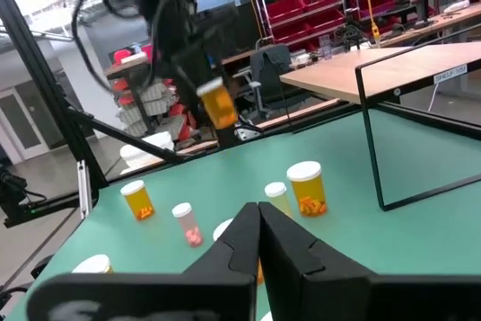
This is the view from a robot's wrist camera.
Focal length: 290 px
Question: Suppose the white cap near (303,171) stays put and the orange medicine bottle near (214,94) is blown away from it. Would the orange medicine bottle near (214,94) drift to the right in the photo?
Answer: No.

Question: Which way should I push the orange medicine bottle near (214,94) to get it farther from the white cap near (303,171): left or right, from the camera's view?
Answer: Left.

